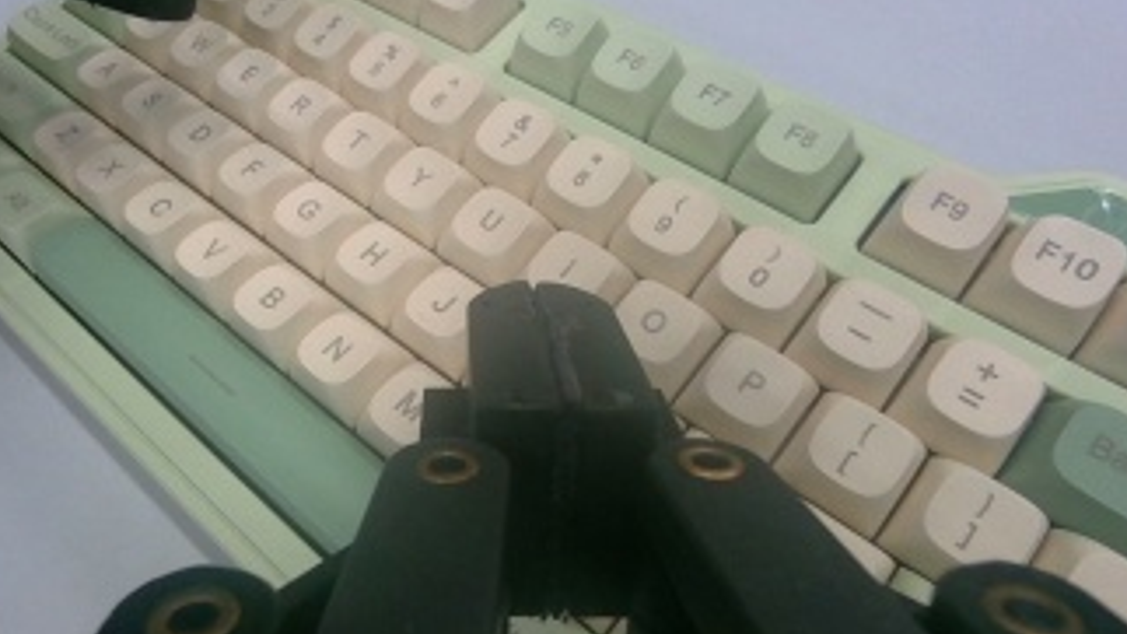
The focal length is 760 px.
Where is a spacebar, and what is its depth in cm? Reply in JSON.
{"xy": [302, 460], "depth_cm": 13.1}
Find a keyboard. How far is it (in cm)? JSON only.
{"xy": [229, 194], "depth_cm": 16.1}
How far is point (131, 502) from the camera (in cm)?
16.0
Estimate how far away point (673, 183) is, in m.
0.140
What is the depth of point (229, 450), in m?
0.136
